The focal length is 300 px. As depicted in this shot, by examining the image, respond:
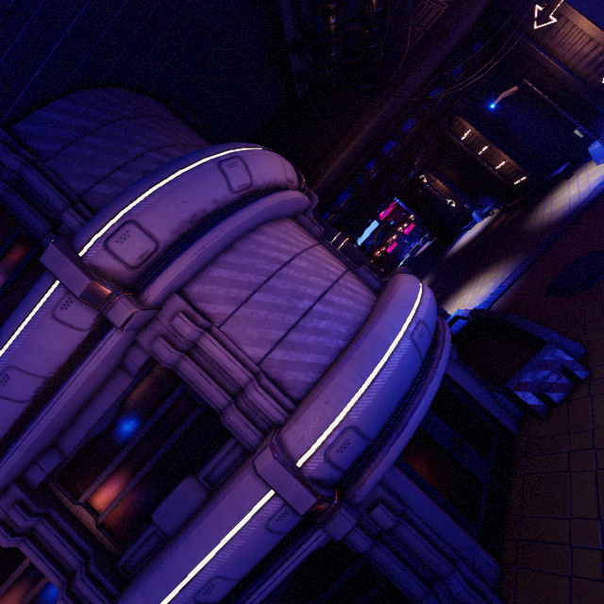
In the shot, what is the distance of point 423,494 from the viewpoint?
219 inches

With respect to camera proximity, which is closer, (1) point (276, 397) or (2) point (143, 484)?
(1) point (276, 397)

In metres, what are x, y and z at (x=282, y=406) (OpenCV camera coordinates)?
(-0.34, 1.81, 5.25)

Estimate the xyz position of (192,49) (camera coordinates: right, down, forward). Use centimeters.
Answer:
(-292, -669, 801)

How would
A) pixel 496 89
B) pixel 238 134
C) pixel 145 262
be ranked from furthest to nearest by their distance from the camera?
pixel 496 89 > pixel 238 134 > pixel 145 262

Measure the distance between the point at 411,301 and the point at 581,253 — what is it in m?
9.45

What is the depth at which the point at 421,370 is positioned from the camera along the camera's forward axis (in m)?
5.61

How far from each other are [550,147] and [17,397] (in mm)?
26704

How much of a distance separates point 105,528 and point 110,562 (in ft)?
2.00

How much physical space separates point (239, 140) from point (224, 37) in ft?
13.3

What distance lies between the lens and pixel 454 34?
43.2 ft

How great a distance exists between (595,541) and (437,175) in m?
30.4

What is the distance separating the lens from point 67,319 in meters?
4.88

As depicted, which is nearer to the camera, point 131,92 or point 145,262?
point 145,262

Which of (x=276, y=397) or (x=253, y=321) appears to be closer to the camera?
(x=276, y=397)

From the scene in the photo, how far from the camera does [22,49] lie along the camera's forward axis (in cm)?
546

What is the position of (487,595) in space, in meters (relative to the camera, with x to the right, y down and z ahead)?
(3.07, 4.85, 5.00)

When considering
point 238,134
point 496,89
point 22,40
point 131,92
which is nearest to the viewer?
point 22,40

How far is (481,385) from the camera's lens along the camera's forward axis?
25.0ft

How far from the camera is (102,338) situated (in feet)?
16.8

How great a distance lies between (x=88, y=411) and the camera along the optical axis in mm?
6059

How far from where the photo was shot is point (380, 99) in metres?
12.5

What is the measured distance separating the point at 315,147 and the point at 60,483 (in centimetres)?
1363
